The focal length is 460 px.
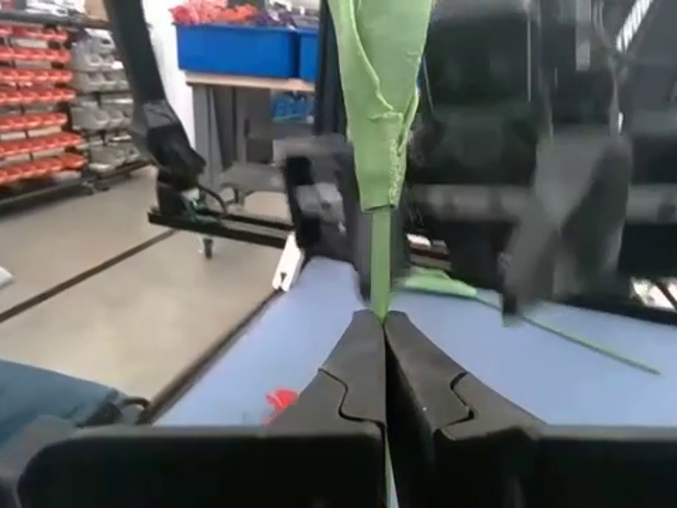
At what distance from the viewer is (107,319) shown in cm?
193.4

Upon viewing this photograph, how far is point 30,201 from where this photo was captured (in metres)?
2.993

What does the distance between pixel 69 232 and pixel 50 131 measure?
772 millimetres

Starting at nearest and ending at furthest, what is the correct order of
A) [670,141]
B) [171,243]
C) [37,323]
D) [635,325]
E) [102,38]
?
[670,141] < [635,325] < [37,323] < [171,243] < [102,38]

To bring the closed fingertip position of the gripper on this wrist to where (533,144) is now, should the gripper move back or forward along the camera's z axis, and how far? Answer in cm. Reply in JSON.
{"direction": "forward", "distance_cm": 7.2}

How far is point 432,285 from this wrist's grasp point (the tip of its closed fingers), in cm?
43.7

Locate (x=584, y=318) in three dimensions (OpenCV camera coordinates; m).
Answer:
(0.277, 0.072, 0.512)

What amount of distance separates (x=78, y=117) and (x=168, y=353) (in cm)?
224.4

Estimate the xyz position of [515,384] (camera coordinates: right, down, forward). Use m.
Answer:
(0.154, 0.114, 0.396)

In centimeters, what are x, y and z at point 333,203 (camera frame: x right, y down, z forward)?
(-0.2, -2.4, 22.3)

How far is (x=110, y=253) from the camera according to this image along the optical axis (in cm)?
253.7

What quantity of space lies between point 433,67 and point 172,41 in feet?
7.143

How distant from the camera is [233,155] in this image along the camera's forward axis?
281.7 cm

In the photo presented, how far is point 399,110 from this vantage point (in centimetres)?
10.5

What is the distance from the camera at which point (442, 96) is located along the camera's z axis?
188mm

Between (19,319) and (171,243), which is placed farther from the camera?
(171,243)

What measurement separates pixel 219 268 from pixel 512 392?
2207 millimetres

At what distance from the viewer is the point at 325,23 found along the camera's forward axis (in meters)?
0.512

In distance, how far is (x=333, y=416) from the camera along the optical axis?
60 mm

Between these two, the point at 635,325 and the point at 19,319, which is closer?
the point at 635,325

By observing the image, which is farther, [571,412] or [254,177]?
[254,177]

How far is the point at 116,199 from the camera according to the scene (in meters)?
3.390

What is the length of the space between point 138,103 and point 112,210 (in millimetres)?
2833

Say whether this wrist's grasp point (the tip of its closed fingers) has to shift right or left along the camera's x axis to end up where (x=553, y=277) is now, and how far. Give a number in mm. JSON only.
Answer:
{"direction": "right", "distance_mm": 51}

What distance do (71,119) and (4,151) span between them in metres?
0.509

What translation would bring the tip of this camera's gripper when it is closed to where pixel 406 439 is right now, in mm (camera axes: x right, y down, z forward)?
(1, 12, -33)

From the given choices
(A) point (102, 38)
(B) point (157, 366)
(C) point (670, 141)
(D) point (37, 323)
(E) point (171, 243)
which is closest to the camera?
(C) point (670, 141)
